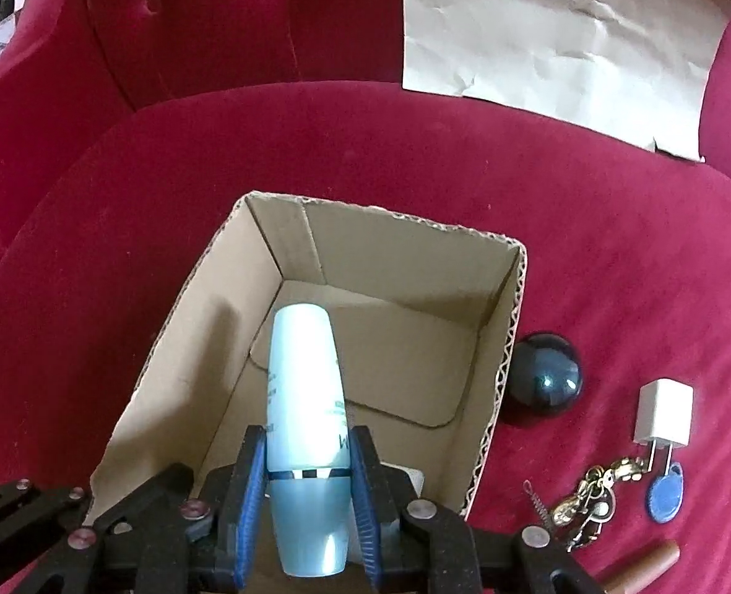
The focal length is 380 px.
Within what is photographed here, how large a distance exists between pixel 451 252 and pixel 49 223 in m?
0.386

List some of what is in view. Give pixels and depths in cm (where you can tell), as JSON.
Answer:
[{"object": "dark ball", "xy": [545, 383], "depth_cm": 13.9}, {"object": "small white charger", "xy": [665, 414]}, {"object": "blue fob", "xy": [665, 495]}, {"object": "creased paper sheet", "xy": [551, 15]}, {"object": "light-blue bottle", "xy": [303, 368], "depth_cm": 11.4}, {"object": "brown cylinder", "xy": [640, 572]}]

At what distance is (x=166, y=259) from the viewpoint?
23.6 centimetres

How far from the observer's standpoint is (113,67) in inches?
14.30

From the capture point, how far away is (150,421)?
0.395 feet

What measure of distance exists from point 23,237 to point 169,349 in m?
0.348

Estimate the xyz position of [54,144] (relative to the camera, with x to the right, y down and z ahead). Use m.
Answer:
(-0.365, -0.204, 0.323)

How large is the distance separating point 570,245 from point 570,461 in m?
0.127

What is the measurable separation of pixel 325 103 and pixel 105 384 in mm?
289

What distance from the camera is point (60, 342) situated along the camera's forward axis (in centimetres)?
20.9

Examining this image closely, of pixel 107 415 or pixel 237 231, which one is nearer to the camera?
pixel 237 231

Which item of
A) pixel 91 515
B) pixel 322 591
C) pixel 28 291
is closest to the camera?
pixel 91 515

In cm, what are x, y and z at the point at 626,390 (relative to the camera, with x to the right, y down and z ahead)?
(14.3, 4.4, 16.6)

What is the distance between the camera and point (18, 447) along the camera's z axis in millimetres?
168

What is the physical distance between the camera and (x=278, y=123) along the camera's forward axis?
30.4 centimetres

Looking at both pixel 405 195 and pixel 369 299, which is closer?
pixel 369 299

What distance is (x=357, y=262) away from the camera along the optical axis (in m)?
0.175

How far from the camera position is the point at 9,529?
2.68 inches
